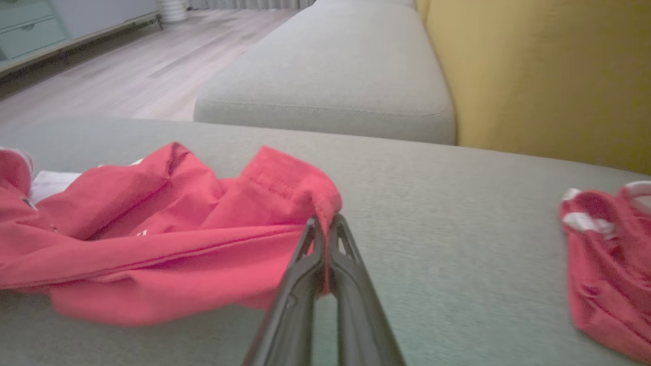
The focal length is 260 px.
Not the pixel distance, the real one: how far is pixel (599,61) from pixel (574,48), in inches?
Approximately 1.4 in.
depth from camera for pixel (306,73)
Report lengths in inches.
Approximately 22.4 in.
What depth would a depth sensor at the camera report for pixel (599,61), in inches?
Approximately 12.6 in.
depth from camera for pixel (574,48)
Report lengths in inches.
Approximately 12.7 in.
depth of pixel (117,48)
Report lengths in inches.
Approximately 87.6 in.
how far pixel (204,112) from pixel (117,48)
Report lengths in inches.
Approximately 98.1 in.
